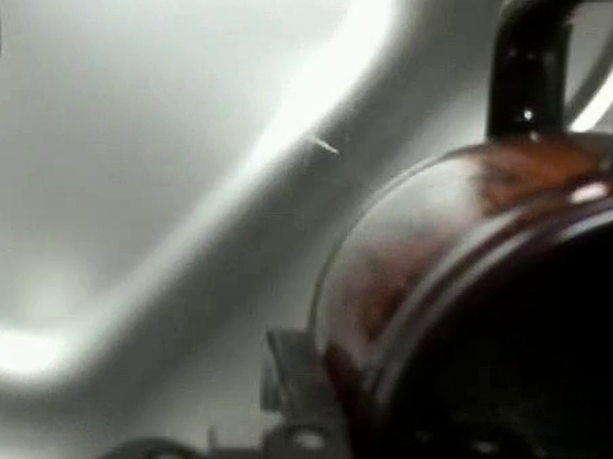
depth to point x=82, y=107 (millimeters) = 453
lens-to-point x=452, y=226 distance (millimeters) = 154
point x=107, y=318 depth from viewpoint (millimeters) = 475
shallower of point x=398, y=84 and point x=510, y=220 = point x=510, y=220
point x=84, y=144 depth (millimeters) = 457
